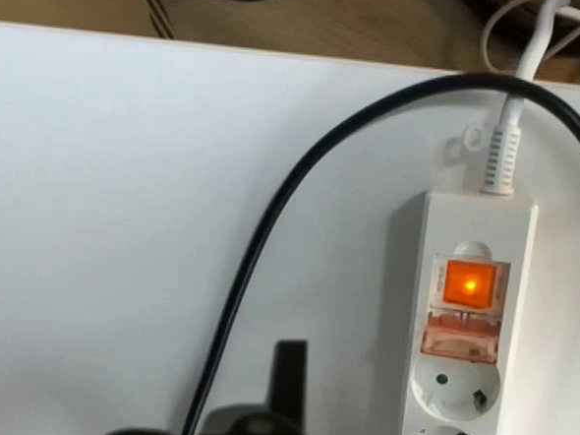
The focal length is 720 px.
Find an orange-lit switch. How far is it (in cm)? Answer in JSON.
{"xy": [470, 275], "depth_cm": 32.1}
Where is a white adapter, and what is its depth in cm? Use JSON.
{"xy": [479, 225], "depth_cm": 31.5}
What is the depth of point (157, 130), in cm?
37.9
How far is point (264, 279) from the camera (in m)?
0.384
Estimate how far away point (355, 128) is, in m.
0.348
